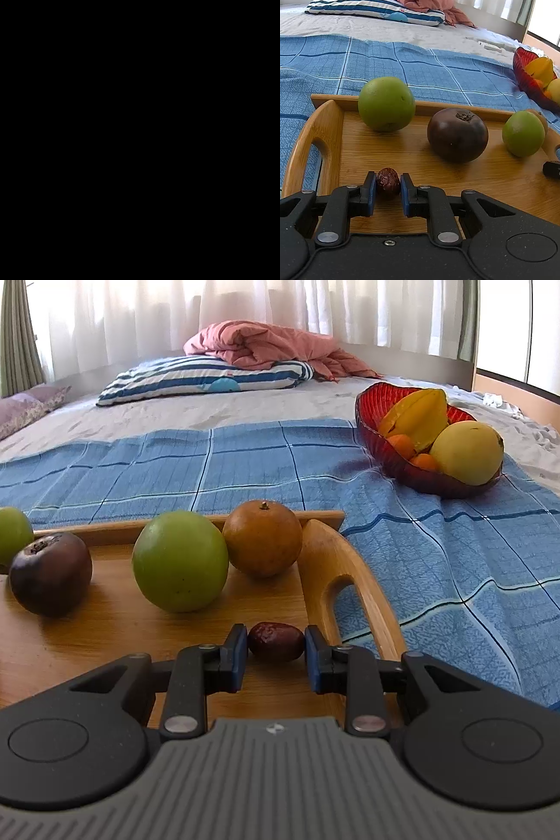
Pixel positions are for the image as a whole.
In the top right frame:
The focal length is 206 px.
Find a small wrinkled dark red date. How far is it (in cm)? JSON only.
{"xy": [388, 182], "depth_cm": 14.7}
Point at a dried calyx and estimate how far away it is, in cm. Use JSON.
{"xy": [464, 116], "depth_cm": 19.9}
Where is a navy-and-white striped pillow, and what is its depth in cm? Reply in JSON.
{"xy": [374, 9], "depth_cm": 85.2}
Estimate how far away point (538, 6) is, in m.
1.098
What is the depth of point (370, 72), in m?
0.348
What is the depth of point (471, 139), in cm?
18.6
